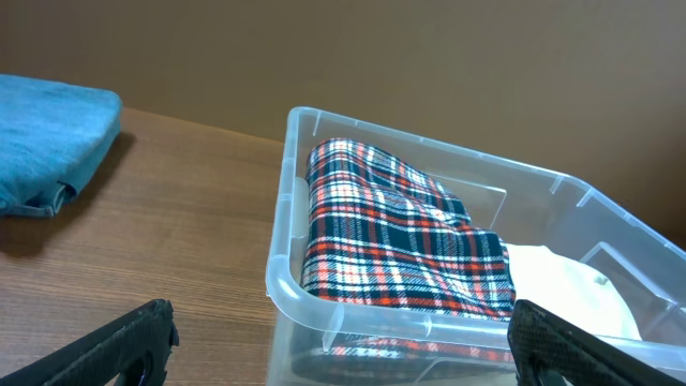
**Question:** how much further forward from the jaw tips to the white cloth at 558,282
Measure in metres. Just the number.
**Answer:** 0.204

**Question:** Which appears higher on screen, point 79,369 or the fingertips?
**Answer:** the fingertips

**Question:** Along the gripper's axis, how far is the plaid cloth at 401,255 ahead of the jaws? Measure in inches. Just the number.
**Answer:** 5.2

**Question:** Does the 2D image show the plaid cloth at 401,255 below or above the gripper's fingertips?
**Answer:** above

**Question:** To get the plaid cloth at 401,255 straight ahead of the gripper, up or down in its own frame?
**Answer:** down

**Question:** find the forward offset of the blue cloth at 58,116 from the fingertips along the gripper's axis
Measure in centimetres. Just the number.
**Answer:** 30.7

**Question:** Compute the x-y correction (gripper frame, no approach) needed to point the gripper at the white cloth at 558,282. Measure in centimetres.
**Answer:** 21.6 to the right, then 16.2 down

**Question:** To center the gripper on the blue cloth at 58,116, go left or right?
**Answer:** left

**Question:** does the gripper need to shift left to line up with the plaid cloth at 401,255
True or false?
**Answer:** false

